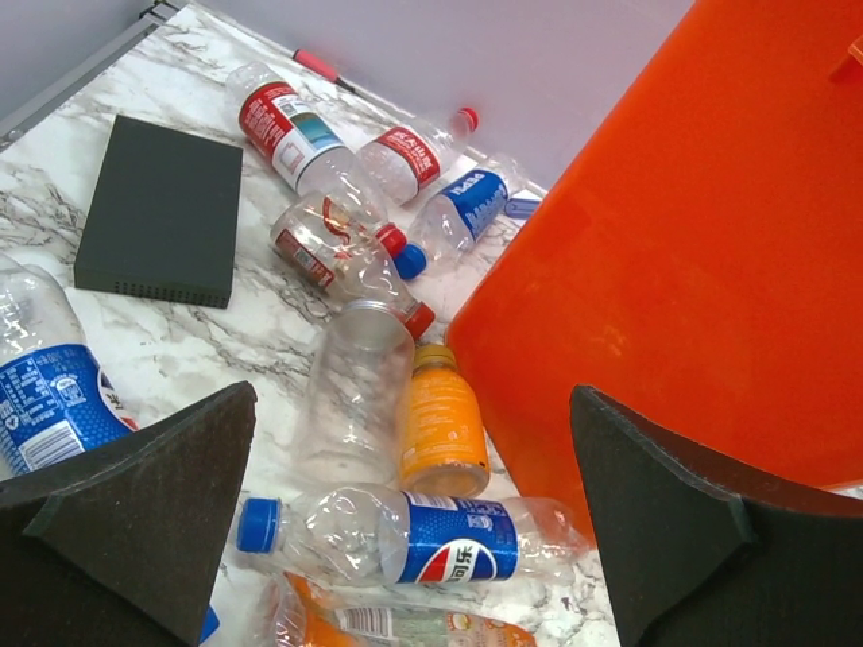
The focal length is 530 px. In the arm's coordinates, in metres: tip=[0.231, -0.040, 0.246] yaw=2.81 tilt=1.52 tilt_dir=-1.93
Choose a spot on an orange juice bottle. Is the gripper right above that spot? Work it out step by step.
Orange juice bottle: pixel (445, 454)
Spot straight below the gripper: (250, 571)
Offset right in the image ≈ 0.102 m
Offset up in the image ≈ 0.071 m
Image right, in the arm's axes = (cos(yaw), sin(yaw)) = (cos(2.81), sin(2.81)) = (-0.946, 0.326)
Image up, in the arm's axes = (-sin(yaw), cos(yaw)) = (-0.326, -0.946)
Move = offset right · image right + offset up · image up = 0.102 · (-0.946, 0.326) + 0.071 · (-0.326, -0.946) = (-0.120, -0.034) m
Target = tip + move = (0.231, -0.040) + (-0.120, -0.034) = (0.111, -0.074) m
Distance to move = √((-0.120)² + (-0.034)²) = 0.125 m
Lined up (within 0.02 m)? 0.125 ≥ 0.02, so no
